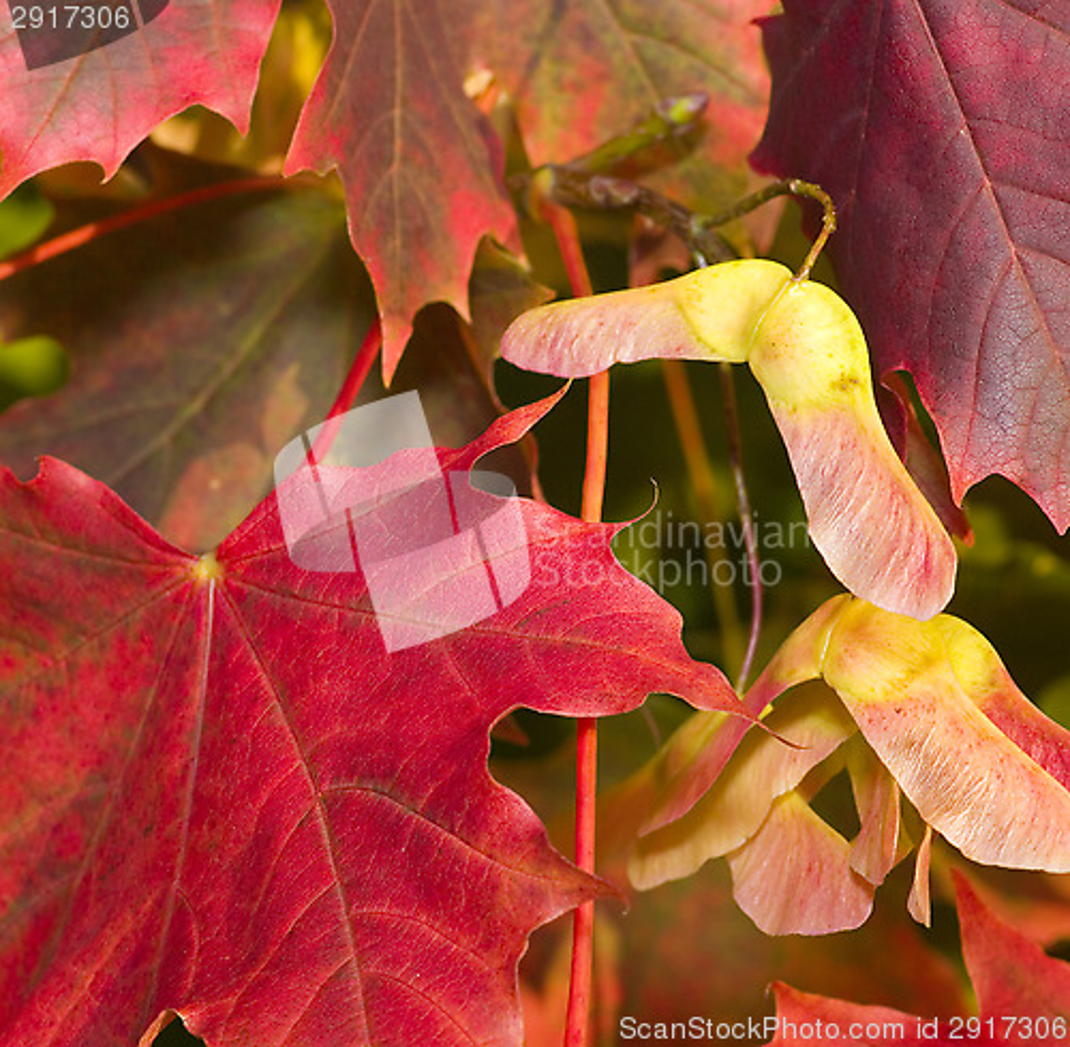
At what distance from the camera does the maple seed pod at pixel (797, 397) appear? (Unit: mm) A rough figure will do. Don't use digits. Two hundred twenty-two millimetres.
